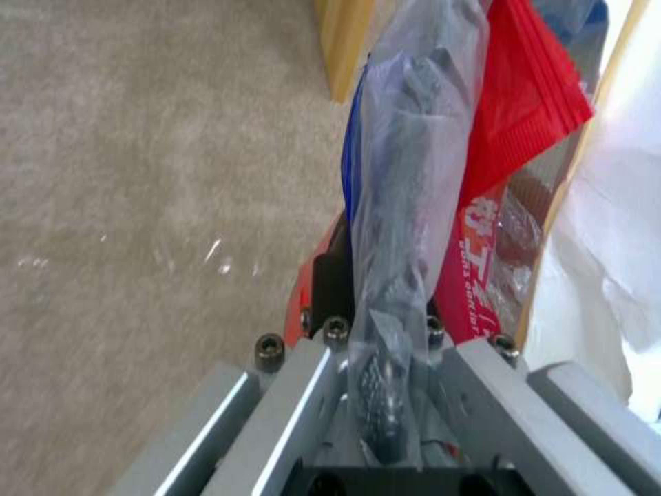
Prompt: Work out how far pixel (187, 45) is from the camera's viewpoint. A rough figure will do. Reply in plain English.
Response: Close to 64 centimetres.

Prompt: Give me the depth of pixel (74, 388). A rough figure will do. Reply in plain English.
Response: The camera is 37 centimetres from pixel (74, 388).

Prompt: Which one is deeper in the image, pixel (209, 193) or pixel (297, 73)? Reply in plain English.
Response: Pixel (297, 73), I'd say.

